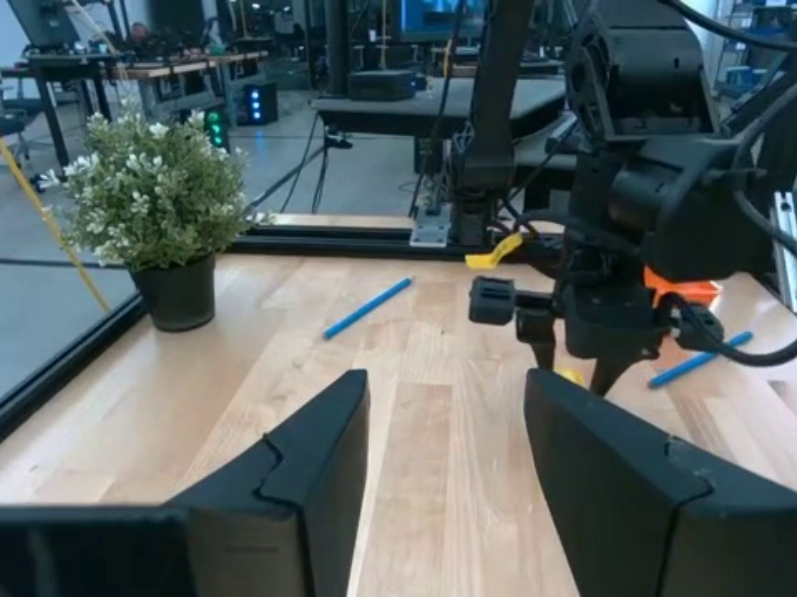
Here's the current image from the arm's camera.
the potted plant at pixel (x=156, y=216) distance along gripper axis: 0.372 m.
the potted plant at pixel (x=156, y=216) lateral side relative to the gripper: Left.
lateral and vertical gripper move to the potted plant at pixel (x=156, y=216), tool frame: 0.228 m left / 0.033 m down.
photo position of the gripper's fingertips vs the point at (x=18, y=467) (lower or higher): Higher.
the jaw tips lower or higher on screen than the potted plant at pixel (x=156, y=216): Lower.
